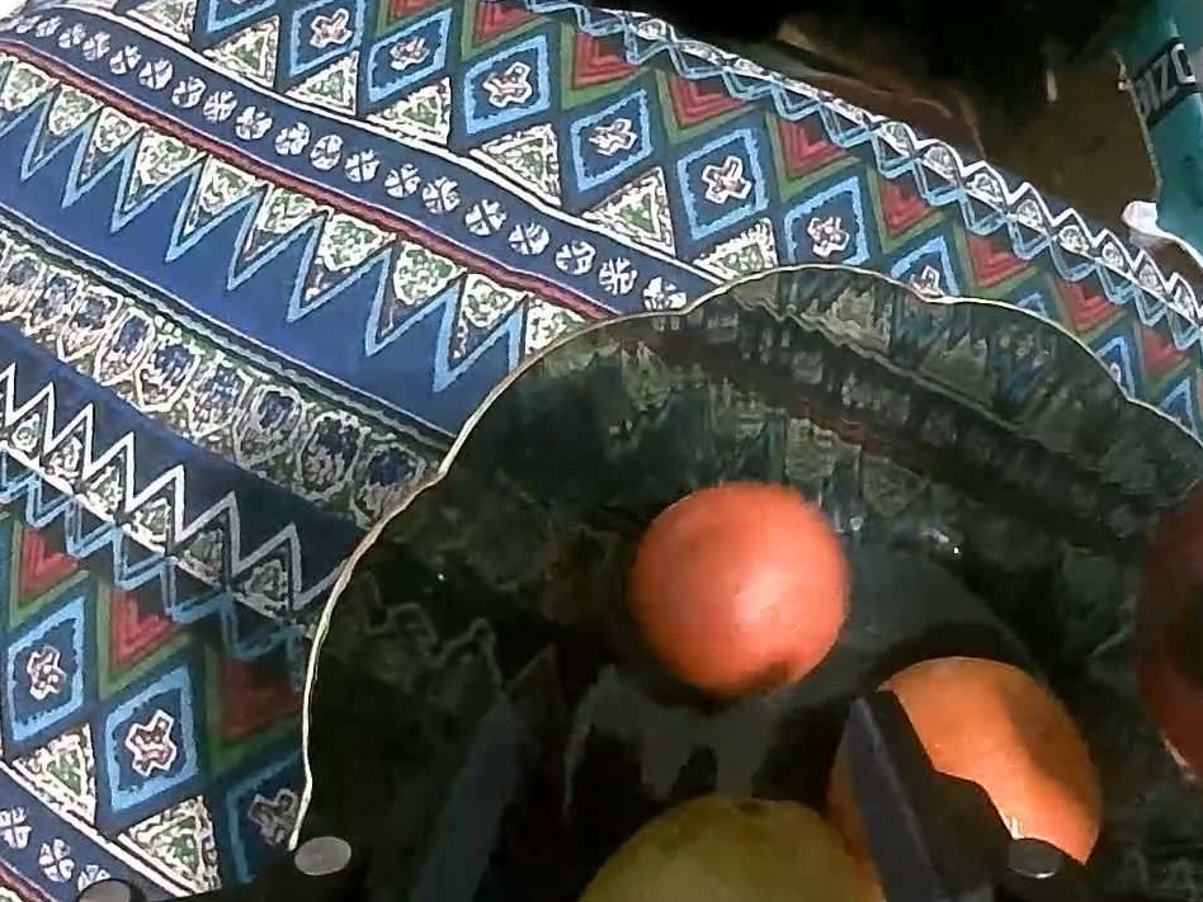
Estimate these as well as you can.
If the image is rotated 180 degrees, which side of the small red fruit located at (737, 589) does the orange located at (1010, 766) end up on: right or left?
left
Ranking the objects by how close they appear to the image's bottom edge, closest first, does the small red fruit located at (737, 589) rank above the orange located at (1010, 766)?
no
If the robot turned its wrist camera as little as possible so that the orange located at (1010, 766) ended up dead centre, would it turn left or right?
right
